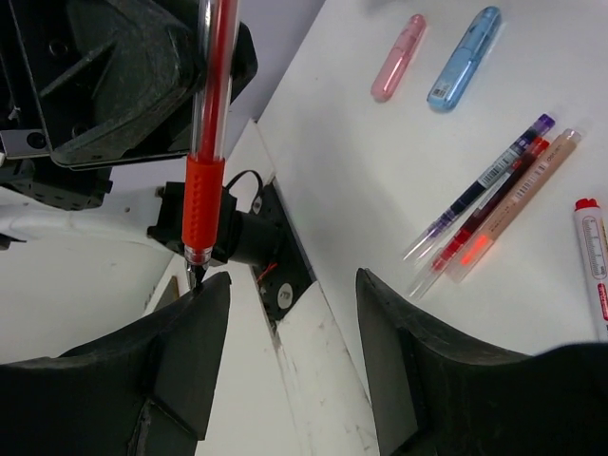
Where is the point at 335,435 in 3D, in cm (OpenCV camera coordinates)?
(2.6, 17.7, 32.2)

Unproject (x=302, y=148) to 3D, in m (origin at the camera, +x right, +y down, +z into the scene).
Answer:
(-0.004, -0.109, 0.499)

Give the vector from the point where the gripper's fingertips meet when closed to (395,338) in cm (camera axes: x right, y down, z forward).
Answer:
(2.5, 0.5, -6.5)

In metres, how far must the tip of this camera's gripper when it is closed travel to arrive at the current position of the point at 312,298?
0.25

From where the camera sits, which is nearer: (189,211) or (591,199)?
(189,211)

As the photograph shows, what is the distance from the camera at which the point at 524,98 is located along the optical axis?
0.26m

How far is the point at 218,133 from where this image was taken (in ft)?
0.29

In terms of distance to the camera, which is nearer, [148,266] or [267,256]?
[267,256]

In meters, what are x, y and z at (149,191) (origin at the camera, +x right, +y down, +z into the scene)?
(-0.167, -0.042, 0.400)

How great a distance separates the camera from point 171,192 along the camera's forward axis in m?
0.40

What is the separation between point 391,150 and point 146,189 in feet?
0.85

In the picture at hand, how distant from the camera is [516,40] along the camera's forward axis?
0.909 ft

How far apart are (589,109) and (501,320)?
0.14m

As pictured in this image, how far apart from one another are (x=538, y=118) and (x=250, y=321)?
0.40 m

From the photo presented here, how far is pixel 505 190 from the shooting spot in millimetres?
248

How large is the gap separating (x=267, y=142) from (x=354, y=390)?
15.93 inches

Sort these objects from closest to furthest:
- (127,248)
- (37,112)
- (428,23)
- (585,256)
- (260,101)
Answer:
(37,112), (585,256), (428,23), (260,101), (127,248)

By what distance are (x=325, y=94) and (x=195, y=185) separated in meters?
0.43

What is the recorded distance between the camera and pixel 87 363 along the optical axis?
0.06 metres

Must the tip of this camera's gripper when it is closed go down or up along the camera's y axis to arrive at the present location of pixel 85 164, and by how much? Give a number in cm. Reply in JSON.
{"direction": "up", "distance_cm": 4.3}

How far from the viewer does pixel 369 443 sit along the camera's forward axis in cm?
29.2

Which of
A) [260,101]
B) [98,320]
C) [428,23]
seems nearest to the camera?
[428,23]

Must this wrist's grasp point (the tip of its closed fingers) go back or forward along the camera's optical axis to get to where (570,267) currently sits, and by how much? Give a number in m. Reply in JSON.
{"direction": "forward", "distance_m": 0.062}

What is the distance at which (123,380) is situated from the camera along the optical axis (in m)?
0.06

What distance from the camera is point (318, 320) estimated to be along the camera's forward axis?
1.249ft

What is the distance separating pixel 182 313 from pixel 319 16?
578 mm

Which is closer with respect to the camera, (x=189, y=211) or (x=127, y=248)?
(x=189, y=211)
